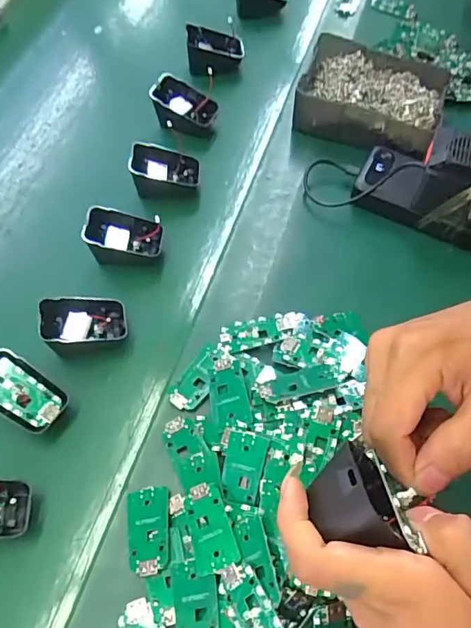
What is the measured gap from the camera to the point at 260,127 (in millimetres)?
617

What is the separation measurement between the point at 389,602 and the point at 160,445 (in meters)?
0.242

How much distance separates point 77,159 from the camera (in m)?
0.587

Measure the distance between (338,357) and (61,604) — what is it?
0.281m

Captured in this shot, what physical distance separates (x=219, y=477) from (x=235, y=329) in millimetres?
139

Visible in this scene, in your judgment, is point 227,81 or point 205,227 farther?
point 227,81

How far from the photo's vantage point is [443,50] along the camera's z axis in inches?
26.89

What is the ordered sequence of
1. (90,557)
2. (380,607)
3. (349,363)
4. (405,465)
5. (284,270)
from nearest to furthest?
(380,607) < (405,465) < (90,557) < (349,363) < (284,270)

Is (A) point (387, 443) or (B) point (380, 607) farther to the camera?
(A) point (387, 443)

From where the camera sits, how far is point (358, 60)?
0.611 meters

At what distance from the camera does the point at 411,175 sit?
0.484 metres

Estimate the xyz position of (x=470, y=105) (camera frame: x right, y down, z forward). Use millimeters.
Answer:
(299, -251, 635)

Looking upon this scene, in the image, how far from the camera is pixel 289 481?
0.211 m

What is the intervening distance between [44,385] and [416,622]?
0.331 meters

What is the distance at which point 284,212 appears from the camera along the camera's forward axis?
52.5 cm

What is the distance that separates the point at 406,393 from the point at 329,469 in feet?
0.163

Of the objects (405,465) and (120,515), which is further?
(120,515)

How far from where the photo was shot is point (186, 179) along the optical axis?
554 mm

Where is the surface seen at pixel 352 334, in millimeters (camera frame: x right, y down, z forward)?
(107, 23, 426)

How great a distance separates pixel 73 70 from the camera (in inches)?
27.02

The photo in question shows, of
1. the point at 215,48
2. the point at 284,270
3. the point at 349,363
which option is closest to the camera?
the point at 349,363

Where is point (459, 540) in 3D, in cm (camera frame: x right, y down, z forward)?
(9.2, 9.3, 17.8)

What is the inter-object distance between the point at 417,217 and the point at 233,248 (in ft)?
0.621
